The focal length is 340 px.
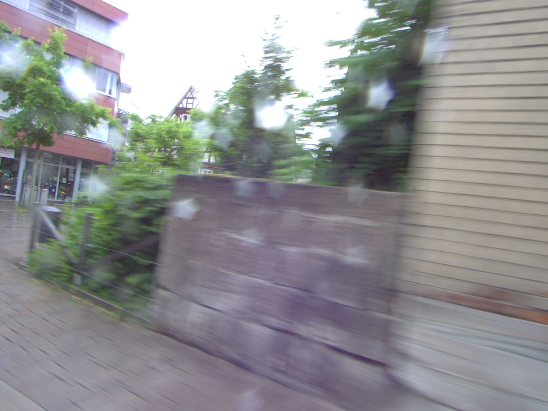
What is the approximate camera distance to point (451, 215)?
2.30m

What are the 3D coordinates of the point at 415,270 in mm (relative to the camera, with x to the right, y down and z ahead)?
(978, 435, 2367)

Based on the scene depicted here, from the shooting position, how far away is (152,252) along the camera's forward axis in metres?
4.31

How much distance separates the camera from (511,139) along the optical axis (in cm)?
220

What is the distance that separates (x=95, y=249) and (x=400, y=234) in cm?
413

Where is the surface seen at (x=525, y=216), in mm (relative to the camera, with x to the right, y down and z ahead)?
(1546, 68, 2136)

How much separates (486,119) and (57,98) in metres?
15.5

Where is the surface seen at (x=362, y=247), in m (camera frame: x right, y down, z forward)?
(0.66, 0.30, 2.54)

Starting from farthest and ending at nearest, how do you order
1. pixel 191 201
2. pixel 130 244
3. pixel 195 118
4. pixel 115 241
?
pixel 195 118 → pixel 130 244 → pixel 115 241 → pixel 191 201

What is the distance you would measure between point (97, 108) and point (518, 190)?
15.7 m

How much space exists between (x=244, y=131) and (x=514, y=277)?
5.12 meters

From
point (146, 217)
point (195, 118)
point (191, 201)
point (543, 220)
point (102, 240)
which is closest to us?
point (543, 220)

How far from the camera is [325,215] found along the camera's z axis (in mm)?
2727

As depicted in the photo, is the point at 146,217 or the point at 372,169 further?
the point at 146,217

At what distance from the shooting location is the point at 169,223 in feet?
11.9

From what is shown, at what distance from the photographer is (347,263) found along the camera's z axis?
8.44 feet

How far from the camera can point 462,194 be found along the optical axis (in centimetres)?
228

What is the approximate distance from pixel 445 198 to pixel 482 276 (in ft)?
1.74

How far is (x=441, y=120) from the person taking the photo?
237 centimetres

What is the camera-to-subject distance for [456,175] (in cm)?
231

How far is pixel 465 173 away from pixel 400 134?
31.1 inches

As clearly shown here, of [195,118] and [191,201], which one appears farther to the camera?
[195,118]

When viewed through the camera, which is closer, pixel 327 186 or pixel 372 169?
pixel 327 186
